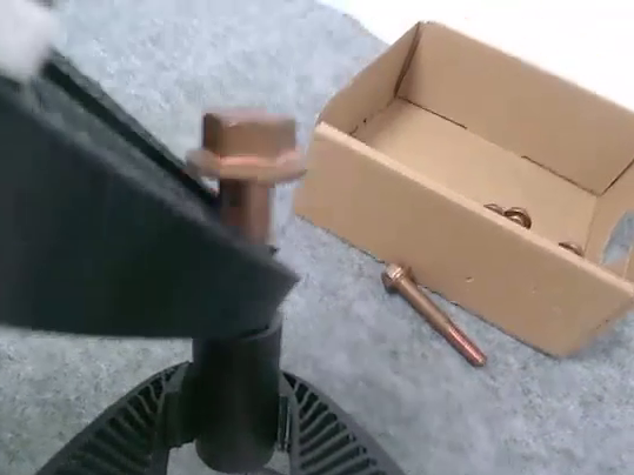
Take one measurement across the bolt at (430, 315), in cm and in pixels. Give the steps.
Real span ≈ 7.5 cm
Edges: (386, 266), (475, 366)
Span in pixels = √((475 − 386)² + (366 − 266)²) = 134 px
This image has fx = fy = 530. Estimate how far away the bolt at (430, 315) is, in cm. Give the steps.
Distance = focal length × real span / span in pixels = 530 × 7.5 / 134 = 29.7 cm
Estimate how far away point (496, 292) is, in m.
0.302
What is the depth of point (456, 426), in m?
0.276
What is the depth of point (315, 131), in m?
0.297
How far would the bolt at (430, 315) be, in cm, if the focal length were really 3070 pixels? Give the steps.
Distance = focal length × real span / span in pixels = 3070 × 7.5 / 134 = 171.8 cm
